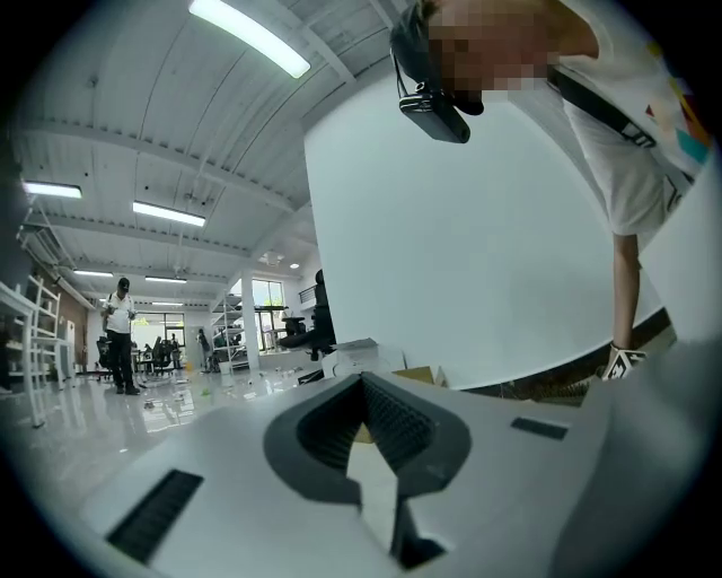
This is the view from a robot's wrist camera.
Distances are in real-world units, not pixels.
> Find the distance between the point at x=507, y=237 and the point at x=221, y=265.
19.4 feet.
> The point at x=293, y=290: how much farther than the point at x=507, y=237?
15.7 feet.
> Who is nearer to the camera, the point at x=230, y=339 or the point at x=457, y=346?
The point at x=457, y=346.
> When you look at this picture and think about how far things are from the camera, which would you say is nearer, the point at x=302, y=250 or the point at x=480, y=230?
The point at x=480, y=230.
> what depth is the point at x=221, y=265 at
13.6 feet.
